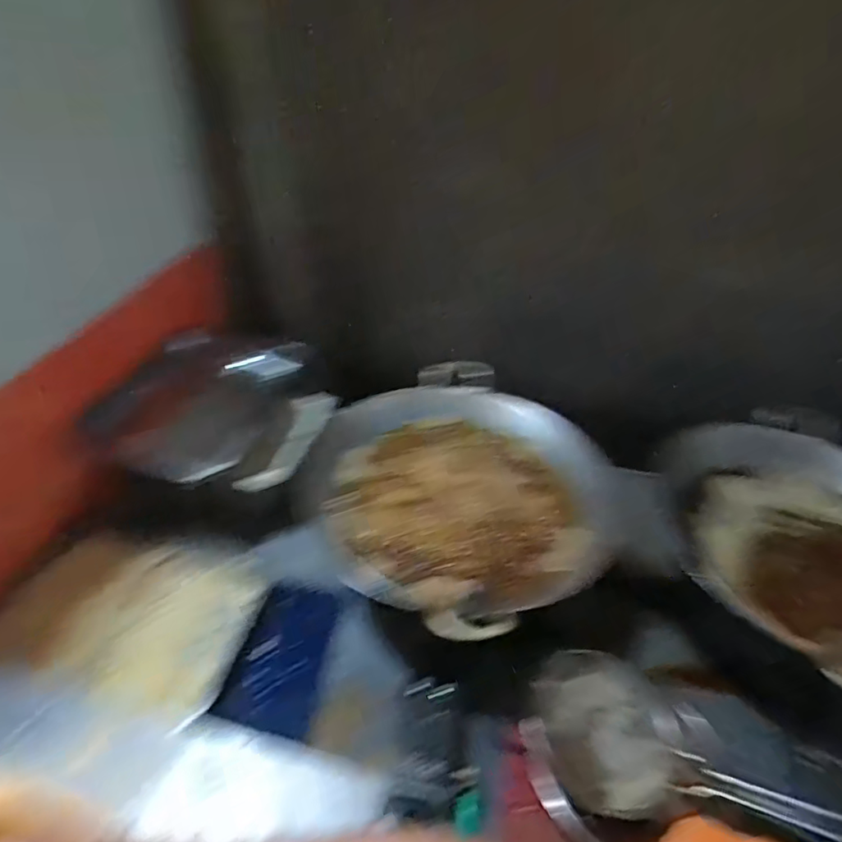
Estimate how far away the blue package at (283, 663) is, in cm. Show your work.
Endpoints: (300, 586), (255, 730)
True size: about 23.4 cm
Size in the image = sqrt((300 - 255)^2 + (730 - 586)^2) = 151 px
Focal length: about 570 px
Distance from the camera = focal length * true size / size in the image = 570 * 23.4 / 151 = 88.3 cm
